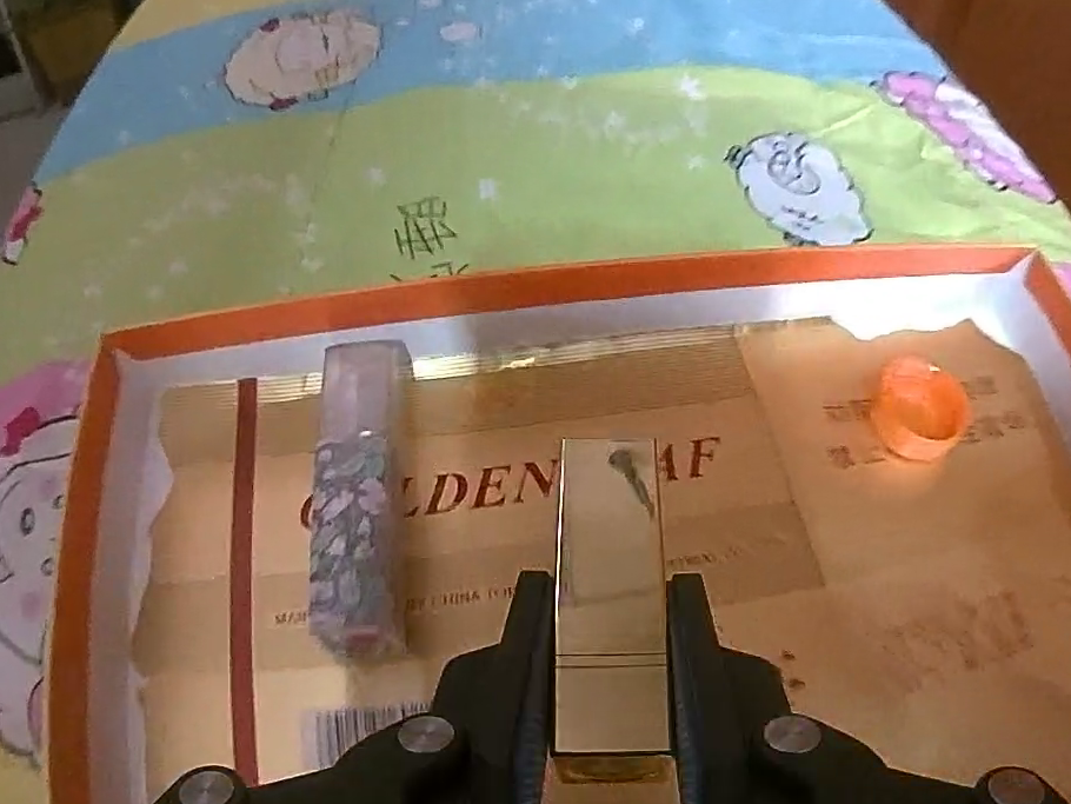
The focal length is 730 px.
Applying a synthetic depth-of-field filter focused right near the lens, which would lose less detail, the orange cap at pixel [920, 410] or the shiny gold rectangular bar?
The shiny gold rectangular bar

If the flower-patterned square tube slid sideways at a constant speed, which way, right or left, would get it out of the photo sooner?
Left

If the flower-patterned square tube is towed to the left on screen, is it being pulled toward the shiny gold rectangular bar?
No

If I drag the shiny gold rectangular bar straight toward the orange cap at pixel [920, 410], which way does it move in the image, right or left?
Right

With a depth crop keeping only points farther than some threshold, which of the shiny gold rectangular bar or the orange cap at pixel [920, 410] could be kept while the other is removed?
The orange cap

